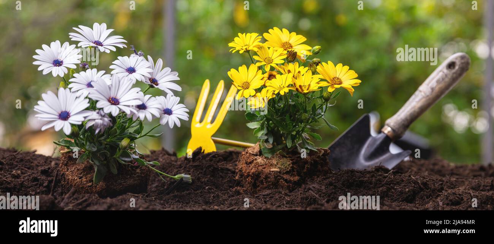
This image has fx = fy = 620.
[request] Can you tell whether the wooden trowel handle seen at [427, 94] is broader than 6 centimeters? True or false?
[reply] false
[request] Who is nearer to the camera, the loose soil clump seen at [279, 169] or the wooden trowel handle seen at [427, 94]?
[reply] The loose soil clump is nearer the lens.
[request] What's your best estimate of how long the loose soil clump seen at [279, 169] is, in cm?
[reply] It's about 11.8 centimeters long.
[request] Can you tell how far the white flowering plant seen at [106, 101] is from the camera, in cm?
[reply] 68.6 centimeters.
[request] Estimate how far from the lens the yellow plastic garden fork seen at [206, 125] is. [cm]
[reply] About 92.7 centimeters.
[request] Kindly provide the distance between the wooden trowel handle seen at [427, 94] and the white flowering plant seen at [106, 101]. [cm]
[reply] Close to 47.6 centimeters.
